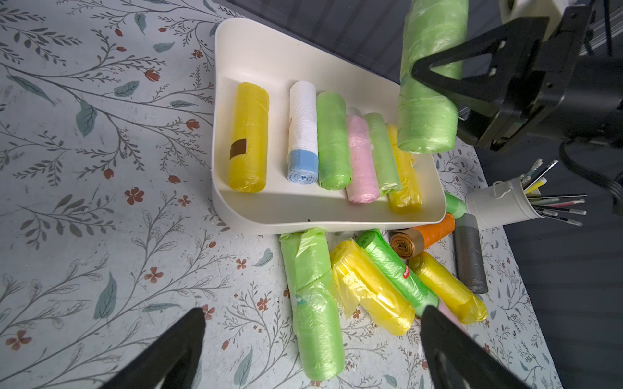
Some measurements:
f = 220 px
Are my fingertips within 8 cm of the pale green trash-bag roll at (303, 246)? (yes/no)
no
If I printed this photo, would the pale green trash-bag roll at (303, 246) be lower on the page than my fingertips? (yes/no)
No.
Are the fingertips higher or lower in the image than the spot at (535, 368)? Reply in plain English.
In the image, the fingertips appear higher than the spot at (535, 368).
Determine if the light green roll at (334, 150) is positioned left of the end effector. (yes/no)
no
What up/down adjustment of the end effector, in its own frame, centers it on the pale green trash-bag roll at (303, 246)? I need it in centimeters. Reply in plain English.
In the gripper's own frame, the vertical correction needed to align with the pale green trash-bag roll at (303, 246) is 8.0 cm down.
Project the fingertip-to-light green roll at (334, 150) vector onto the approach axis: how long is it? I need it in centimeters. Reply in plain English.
Looking down the gripper's axis, the fingertips are behind the light green roll at (334, 150) by 24.3 cm.
